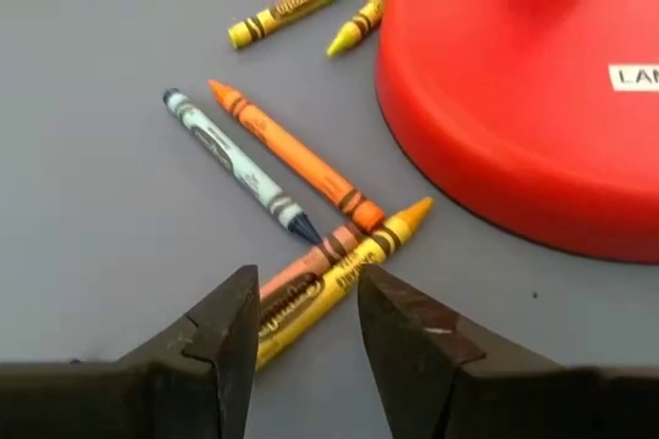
If the image is revealed gradually from the bottom up, which of the yellow crayon seen at (374,244) or the orange crayon seen at (293,154) appears first? -> The yellow crayon
If you listed the objects in the order a Hebrew reader scans a line, which comes first, the yellow crayon seen at (374,244) or the blue crayon seen at (232,159)? -> The yellow crayon
